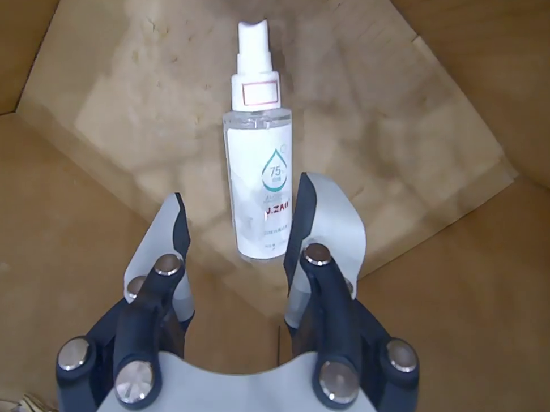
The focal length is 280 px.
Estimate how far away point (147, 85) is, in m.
0.18
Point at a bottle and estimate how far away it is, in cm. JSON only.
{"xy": [256, 129], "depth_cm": 14.8}
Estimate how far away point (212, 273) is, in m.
0.23
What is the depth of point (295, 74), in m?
0.17
